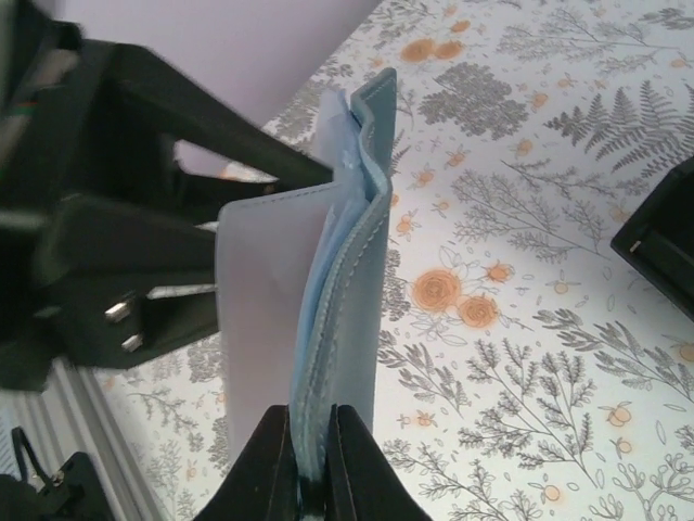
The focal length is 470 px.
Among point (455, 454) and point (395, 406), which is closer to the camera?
point (455, 454)

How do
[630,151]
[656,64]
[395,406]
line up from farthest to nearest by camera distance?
[656,64], [630,151], [395,406]

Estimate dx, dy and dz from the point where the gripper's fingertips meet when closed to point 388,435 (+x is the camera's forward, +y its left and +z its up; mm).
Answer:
(277, -39, -104)

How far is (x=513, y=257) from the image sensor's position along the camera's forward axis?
40.5 centimetres

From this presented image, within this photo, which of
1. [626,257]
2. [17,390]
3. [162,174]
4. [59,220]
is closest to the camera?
[59,220]

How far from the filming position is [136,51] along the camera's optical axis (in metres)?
0.132

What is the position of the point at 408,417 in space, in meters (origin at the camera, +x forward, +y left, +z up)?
(0.374, -0.048, -0.125)

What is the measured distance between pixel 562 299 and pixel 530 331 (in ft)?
0.116

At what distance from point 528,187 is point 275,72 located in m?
0.392

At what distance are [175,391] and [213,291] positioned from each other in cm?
38.0

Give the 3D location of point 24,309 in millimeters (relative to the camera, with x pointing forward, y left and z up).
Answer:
(112, 83, -13)

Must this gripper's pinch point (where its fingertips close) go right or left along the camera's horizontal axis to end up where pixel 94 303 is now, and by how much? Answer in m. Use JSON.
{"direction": "left", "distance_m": 0.058}

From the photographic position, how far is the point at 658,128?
41.1 centimetres

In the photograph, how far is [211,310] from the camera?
0.142 metres

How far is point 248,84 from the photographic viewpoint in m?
0.628

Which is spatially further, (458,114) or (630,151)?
(458,114)

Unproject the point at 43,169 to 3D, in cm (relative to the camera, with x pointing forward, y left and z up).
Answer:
(10.4, 7.1, 2.1)

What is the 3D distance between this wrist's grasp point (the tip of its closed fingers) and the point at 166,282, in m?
0.052

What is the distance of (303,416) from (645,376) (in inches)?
13.01

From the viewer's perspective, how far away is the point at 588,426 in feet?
1.072

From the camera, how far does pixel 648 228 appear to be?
32.9 cm

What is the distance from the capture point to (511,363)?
365 millimetres

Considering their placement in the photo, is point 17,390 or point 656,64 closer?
point 17,390

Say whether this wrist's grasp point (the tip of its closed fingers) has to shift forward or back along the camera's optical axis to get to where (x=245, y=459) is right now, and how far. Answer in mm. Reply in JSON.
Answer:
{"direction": "back", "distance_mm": 27}

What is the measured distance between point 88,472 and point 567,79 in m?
0.623

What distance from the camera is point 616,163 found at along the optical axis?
0.411 metres

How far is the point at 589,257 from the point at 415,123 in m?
0.236
